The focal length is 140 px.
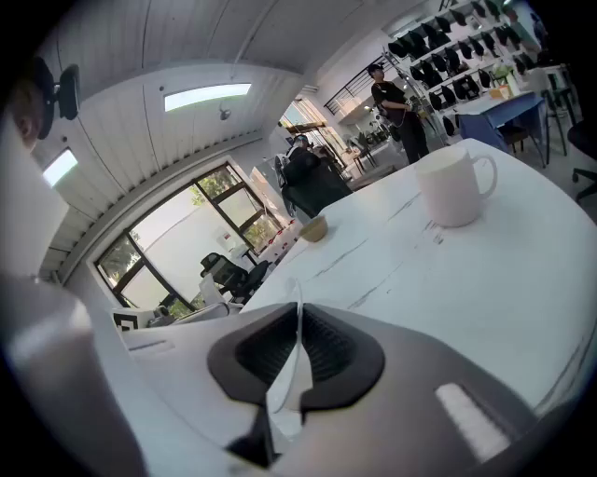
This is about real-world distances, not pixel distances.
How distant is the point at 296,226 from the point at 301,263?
2.66 m

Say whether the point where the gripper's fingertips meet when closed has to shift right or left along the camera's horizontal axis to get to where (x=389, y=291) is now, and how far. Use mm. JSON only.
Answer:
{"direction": "right", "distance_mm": 120}

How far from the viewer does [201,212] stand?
2538mm

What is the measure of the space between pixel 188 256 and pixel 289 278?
9.387 ft

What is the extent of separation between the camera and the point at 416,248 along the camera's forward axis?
17.3 cm

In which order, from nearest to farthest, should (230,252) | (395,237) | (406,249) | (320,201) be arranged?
(406,249), (395,237), (320,201), (230,252)

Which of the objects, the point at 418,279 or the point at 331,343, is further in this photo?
the point at 418,279

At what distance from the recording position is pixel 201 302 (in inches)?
86.46

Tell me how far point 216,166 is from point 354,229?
3.62 meters

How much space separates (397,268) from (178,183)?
3396 millimetres

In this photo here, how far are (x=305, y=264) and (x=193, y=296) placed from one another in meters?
2.92

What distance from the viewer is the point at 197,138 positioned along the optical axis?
196.5cm

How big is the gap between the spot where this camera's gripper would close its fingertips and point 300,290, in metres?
0.20

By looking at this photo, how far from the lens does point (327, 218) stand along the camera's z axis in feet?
1.88

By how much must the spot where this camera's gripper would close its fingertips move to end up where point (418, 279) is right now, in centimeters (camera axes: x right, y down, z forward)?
(14.9, 0.2, 3.1)

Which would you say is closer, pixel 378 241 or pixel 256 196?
pixel 378 241

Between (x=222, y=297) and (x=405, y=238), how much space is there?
1525 mm

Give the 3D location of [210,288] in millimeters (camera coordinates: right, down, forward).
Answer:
(-959, 566, 1271)

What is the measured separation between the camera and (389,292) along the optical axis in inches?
6.14

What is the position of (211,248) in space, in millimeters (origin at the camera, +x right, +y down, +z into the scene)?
(-1819, 278, 2536)

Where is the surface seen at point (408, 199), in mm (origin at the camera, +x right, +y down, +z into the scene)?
(246, -80, 276)

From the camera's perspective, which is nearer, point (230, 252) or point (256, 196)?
point (230, 252)

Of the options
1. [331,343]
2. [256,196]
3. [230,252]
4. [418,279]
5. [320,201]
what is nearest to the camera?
[331,343]

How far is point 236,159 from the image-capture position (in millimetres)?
2868

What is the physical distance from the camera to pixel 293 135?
173.02 inches

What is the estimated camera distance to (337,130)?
5.26m

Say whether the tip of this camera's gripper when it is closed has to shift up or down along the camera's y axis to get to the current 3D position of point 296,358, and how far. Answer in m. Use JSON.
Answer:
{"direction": "down", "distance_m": 0.116}
